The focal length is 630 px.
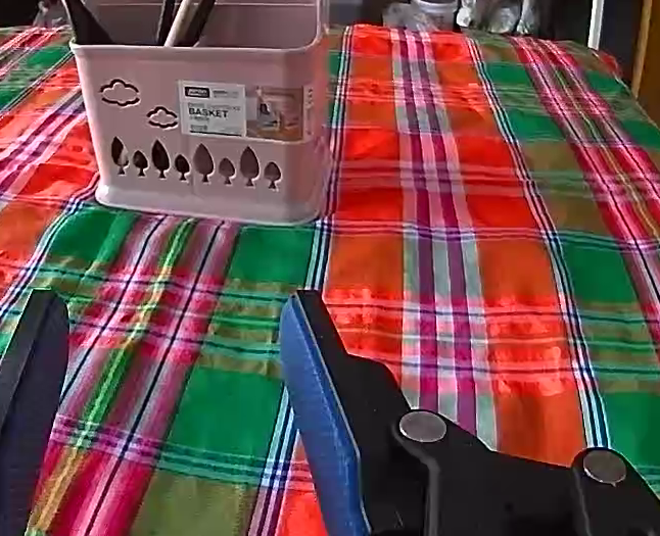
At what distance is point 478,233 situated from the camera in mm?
370

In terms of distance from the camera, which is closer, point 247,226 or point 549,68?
point 247,226

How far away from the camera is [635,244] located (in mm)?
365

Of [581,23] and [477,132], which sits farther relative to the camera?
[581,23]

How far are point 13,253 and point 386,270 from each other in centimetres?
21.8

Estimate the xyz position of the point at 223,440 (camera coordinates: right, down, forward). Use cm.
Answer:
(-4.2, 7.4, 25.7)

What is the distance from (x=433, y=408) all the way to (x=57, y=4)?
1421 mm

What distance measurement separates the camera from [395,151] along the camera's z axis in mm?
451

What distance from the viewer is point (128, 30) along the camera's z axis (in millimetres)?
361

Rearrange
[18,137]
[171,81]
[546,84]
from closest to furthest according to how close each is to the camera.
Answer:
[171,81] → [18,137] → [546,84]

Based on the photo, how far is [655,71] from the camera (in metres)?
1.311

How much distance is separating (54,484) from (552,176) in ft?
1.197

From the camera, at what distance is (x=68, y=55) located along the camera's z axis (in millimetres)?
613

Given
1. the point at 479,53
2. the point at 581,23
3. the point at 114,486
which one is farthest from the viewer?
the point at 581,23

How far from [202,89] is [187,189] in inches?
2.79

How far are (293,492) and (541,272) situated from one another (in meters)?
0.186

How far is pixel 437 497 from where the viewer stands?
0.245 ft

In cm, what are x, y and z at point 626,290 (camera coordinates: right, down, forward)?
(17.2, 2.0, 33.3)

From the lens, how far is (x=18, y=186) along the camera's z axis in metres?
0.395

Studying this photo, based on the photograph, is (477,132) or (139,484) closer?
(139,484)

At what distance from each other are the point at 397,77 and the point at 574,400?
1.267 feet

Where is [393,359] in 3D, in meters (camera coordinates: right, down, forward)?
(0.031, 0.044, 0.296)

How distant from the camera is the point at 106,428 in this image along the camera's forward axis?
0.253 metres
